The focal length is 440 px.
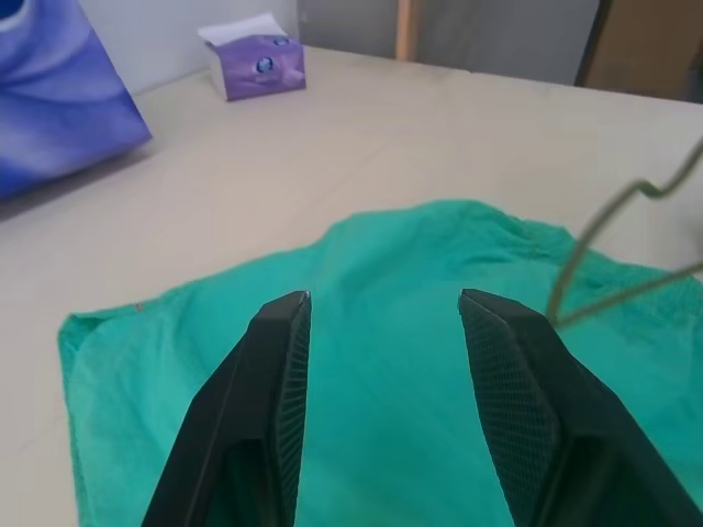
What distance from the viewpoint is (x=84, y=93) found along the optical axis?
40.2 centimetres

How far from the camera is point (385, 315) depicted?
25.7 centimetres

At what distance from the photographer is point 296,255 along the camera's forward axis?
0.297 meters

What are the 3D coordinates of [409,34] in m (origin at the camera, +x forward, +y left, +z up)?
(0.725, -0.096, 0.387)

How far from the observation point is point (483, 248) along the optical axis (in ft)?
0.996

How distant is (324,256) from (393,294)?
5.3 centimetres

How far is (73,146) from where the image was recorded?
1.299 feet

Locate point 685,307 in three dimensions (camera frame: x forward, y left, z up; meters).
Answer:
(0.254, -0.199, -0.027)

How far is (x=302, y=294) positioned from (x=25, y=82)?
0.416m

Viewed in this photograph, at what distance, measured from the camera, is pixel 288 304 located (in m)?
0.090

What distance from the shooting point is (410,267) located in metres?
0.289

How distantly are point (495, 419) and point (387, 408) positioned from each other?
0.126 meters

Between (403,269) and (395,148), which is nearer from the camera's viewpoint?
(403,269)

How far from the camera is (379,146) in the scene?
48.1 cm

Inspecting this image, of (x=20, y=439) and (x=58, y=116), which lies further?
(x=58, y=116)

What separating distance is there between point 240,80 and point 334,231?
394 millimetres

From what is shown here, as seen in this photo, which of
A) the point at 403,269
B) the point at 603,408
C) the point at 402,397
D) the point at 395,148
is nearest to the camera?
the point at 603,408

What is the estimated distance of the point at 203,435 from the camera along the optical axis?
0.061m

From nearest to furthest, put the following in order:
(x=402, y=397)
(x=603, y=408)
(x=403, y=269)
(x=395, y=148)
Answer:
(x=603, y=408) < (x=402, y=397) < (x=403, y=269) < (x=395, y=148)

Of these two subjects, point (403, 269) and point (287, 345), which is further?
point (403, 269)

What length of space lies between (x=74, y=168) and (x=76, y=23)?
0.442ft

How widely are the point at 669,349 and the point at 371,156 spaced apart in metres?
0.321

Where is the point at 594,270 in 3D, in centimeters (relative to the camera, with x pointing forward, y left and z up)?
(28.1, -15.9, -0.5)
